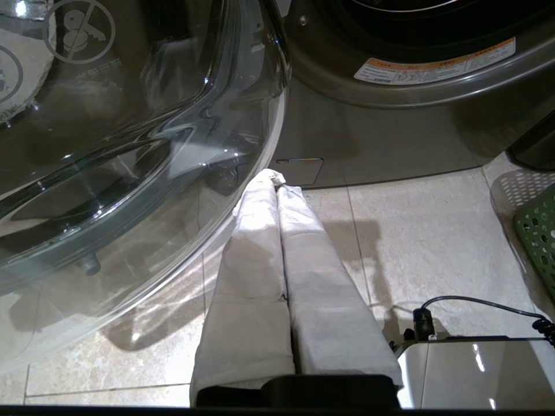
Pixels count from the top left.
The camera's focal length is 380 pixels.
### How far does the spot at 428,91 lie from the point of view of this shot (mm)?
584mm

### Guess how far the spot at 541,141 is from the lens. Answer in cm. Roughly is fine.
81cm

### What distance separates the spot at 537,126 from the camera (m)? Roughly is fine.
0.78m

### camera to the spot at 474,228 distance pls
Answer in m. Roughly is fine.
0.82m

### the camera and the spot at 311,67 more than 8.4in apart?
yes

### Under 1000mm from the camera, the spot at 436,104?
yes

